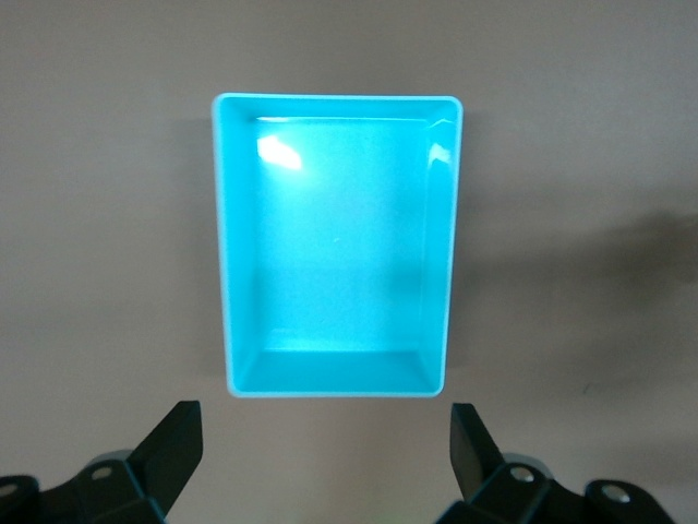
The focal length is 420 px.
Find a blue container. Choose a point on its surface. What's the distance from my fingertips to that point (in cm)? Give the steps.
Where the fingertips would meet: pixel (325, 426), depth ≈ 16.4 cm
Blue container: pixel (338, 186), depth ≈ 52.3 cm
Ahead = object depth − fingertip depth = 52.3 − 16.4 = 35.9 cm
Right of the fingertips ≈ -0.7 cm
Down from the fingertips ≈ -16.2 cm
Straight-line distance = √(ahead² + right² + down²) = √(35.9² + (-0.7)² + (-16.2)²) = 39.4 cm
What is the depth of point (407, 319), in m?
0.566
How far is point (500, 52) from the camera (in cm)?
49.3
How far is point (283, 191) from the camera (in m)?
0.521
